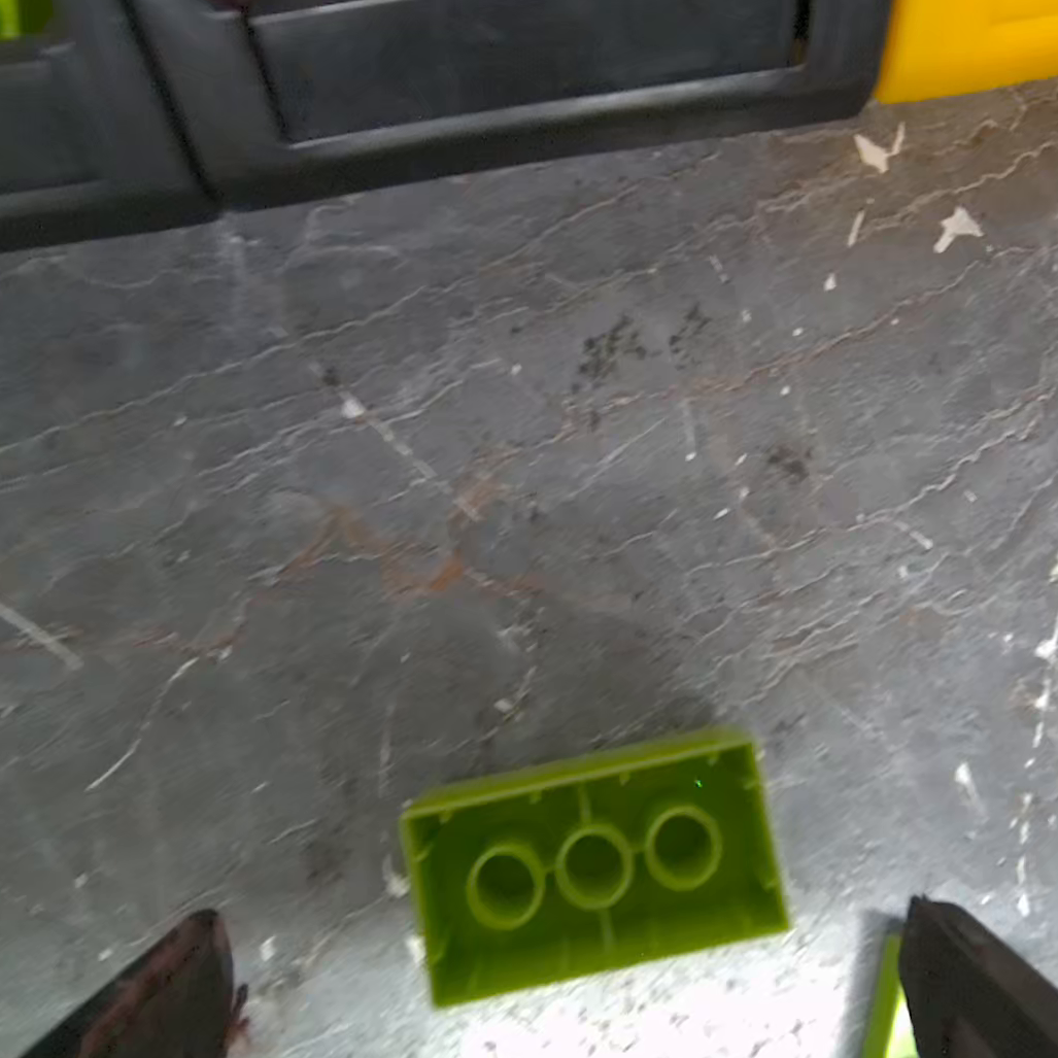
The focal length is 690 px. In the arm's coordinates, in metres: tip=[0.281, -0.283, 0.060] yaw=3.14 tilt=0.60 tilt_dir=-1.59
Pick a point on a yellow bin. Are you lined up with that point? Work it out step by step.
Yellow bin: pixel (980, 34)
Going straight down, the gripper lands at: (570, 899)
Offset right in the image ≈ 0.072 m
Offset up in the image ≈ 0.139 m
Image right, in the arm's axes = (cos(yaw), sin(yaw)) = (cos(3.14), sin(3.14)) = (-1.000, 0.002)
Image up, in the arm's axes = (-sin(yaw), cos(yaw)) = (-0.002, -1.000)
Move = offset right · image right + offset up · image up = 0.072 · (-1.000, 0.002) + 0.139 · (-0.002, -1.000) = (-0.072, -0.139) m
New position = tip + move = (0.281, -0.283) + (-0.072, -0.139) = (0.209, -0.422) m
Length of the move = √((-0.072)² + (-0.139)²) = 0.157 m
Lined up (within 0.02 m)? 0.157 ≥ 0.02, so no
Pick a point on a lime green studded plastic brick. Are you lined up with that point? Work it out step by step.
Lime green studded plastic brick: pixel (581, 866)
Going straight down, the gripper lands at: (570, 899)
Offset right in the image ≈ 0.002 m
Offset up in the image ≈ 0.005 m
Image right, in the arm's axes = (cos(yaw), sin(yaw)) = (cos(3.14), sin(3.14)) = (-1.000, 0.002)
Image up, in the arm's axes = (-sin(yaw), cos(yaw)) = (-0.002, -1.000)
Move = offset right · image right + offset up · image up = 0.002 · (-1.000, 0.002) + 0.005 · (-0.002, -1.000) = (-0.002, -0.005) m
New position = tip + move = (0.281, -0.283) + (-0.002, -0.005) = (0.279, -0.288) m
Length of the move = √((-0.002)² + (-0.005)²) = 0.005 m
Lined up (within 0.02 m)? 0.005 < 0.02, so yes
